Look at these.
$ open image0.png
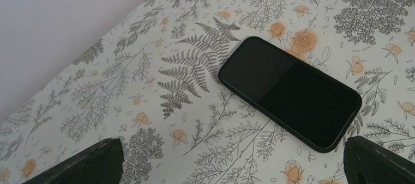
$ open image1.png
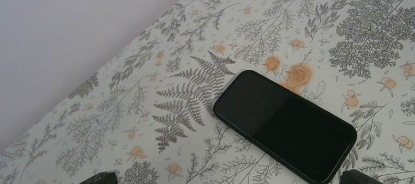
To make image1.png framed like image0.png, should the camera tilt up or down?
Down.

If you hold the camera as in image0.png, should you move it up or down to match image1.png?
Up.

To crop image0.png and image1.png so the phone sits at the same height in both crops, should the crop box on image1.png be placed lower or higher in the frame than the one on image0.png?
Lower.

